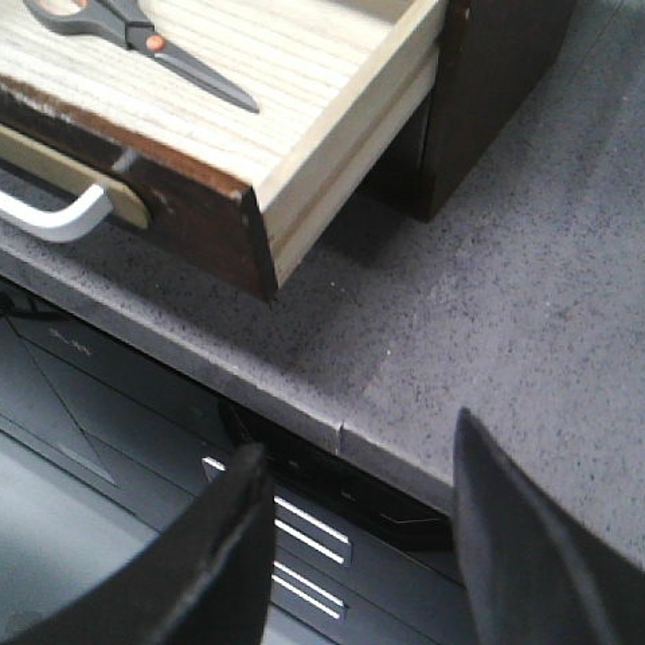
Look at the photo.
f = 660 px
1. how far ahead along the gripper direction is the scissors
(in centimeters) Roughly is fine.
33 cm.
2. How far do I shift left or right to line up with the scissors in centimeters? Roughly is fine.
15 cm left.
